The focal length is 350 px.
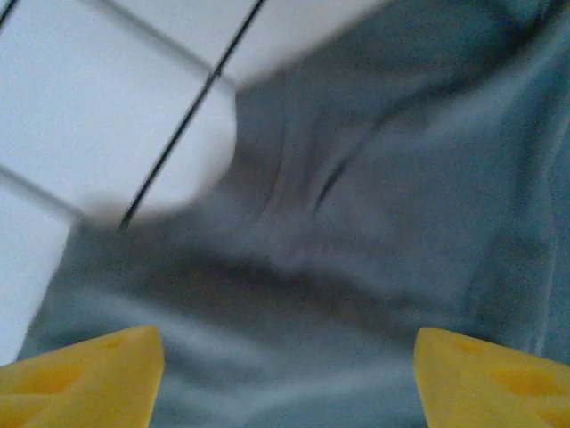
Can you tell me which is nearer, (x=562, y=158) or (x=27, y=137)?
(x=27, y=137)

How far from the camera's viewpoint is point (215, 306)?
0.191 m

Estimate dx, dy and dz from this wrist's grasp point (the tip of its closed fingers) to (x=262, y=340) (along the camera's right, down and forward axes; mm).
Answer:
(-13, 34, 101)

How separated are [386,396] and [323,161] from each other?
140mm

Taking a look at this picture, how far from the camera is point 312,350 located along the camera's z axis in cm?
19.8

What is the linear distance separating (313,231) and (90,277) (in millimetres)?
121

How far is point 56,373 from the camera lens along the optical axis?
0.071 m

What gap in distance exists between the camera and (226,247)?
19.0 centimetres

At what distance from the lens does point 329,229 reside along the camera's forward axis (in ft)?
0.639

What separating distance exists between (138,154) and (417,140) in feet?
0.497

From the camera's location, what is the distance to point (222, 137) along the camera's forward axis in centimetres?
18.6

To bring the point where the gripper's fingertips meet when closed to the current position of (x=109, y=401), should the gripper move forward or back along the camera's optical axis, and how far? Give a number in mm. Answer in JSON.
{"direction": "back", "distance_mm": 26}

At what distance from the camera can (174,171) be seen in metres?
0.185

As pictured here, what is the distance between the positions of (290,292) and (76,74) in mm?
159

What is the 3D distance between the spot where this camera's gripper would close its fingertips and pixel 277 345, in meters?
0.109

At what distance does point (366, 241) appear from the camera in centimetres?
19.7

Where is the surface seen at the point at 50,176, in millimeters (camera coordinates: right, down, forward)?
(-119, -21, 179)

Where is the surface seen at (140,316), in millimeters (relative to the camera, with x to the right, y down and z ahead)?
(-76, 53, 187)

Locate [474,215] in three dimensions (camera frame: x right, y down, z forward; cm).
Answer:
(11.0, 0.0, 20.2)

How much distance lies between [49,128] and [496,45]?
0.805 feet

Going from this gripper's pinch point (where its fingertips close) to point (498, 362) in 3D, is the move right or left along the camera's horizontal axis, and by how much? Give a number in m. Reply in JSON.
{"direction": "right", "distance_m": 0.043}

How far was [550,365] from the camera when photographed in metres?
0.070

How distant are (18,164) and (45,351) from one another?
9.8cm

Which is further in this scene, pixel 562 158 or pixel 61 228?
pixel 562 158
